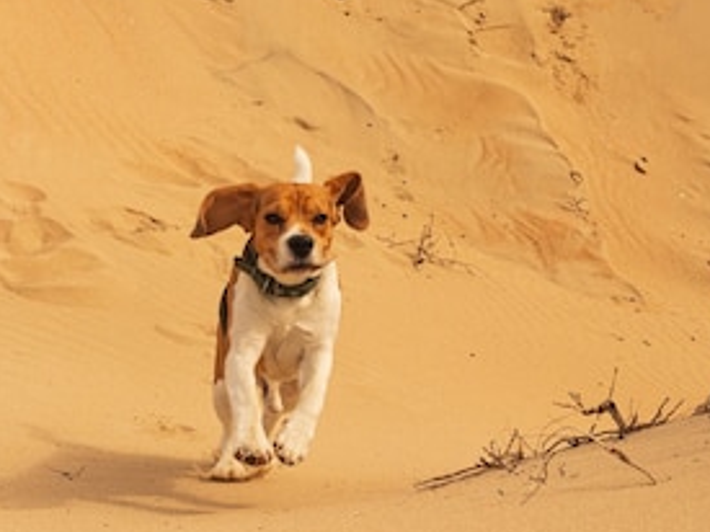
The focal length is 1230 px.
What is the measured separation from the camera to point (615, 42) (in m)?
14.8

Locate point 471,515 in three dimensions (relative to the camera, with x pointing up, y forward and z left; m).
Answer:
(-0.68, 3.38, -0.31)

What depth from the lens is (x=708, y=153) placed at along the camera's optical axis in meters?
13.7

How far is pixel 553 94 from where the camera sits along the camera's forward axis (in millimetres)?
13833

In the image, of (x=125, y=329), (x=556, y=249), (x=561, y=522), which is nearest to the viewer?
(x=561, y=522)

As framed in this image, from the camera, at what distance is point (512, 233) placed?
1177 centimetres

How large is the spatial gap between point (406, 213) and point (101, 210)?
124 inches

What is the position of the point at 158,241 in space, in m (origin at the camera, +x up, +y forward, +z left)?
(0.19, 9.53, 1.53)

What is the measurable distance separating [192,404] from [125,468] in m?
1.92

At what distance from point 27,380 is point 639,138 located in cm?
850

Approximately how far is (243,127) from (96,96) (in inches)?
56.0

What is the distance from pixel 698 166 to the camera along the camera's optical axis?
1351 cm

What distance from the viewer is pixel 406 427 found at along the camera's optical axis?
777 cm

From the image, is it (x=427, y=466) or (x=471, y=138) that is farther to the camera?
(x=471, y=138)

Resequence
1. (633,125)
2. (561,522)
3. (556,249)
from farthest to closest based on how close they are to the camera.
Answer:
(633,125)
(556,249)
(561,522)

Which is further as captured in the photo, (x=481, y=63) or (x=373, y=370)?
(x=481, y=63)

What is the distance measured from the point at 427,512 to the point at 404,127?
9.38m

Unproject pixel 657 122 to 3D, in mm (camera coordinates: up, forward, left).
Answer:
(1575, 13967, -3315)

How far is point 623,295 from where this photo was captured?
11.3 metres

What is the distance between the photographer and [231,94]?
12257mm

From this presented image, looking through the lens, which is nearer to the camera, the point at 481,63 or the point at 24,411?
the point at 24,411

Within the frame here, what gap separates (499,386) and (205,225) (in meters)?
4.66

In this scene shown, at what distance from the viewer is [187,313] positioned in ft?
28.8
